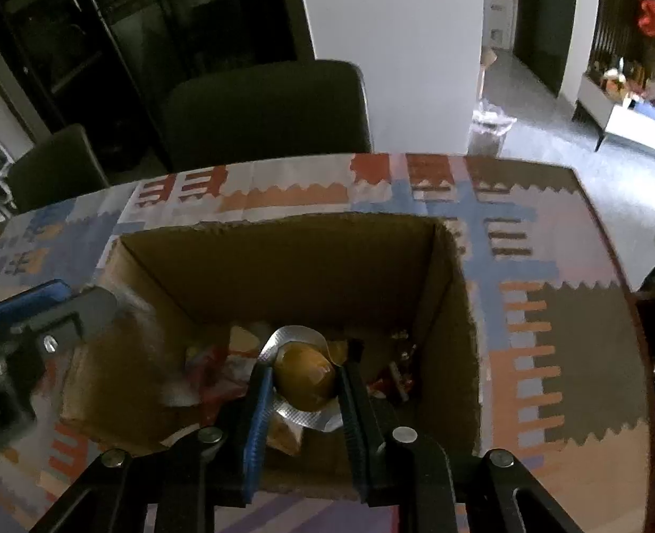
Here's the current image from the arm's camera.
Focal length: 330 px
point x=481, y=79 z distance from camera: 1327 millimetres
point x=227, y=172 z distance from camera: 470 millimetres
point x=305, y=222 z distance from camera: 193 millimetres
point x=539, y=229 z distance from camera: 345 millimetres
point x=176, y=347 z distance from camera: 279 millimetres
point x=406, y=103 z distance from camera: 1131 millimetres
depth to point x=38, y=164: 548 millimetres
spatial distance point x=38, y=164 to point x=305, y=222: 819 millimetres
